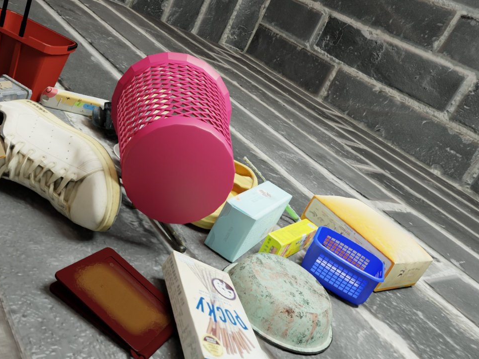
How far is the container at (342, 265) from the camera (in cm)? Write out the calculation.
Endpoints: (312, 239), (383, 281)
True size ≈ 12.4 cm
Size in the image = √((383 - 312)² + (281 - 239)²) = 82 px
Focal length ≈ 460 px
Depth = focal length · true size / size in the image = 460 · 12.4 / 82 = 69.6 cm
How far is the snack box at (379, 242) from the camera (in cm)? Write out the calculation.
Endpoints: (317, 194), (410, 286)
True size ≈ 23.7 cm
Size in the image = √((410 - 317)² + (286 - 194)²) = 131 px
Depth = focal length · true size / size in the image = 460 · 23.7 / 131 = 83.2 cm
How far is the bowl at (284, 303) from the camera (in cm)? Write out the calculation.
Endpoints: (260, 252), (311, 353)
True size ≈ 14.0 cm
Size in the image = √((311 - 260)² + (353 - 252)²) = 113 px
Depth = focal length · true size / size in the image = 460 · 14.0 / 113 = 57.0 cm
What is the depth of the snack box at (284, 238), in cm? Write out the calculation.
Endpoints: (258, 251), (318, 227)
True size ≈ 10.0 cm
Size in the image = √((318 - 258)² + (251 - 227)²) = 65 px
Depth = focal length · true size / size in the image = 460 · 10.0 / 65 = 70.8 cm
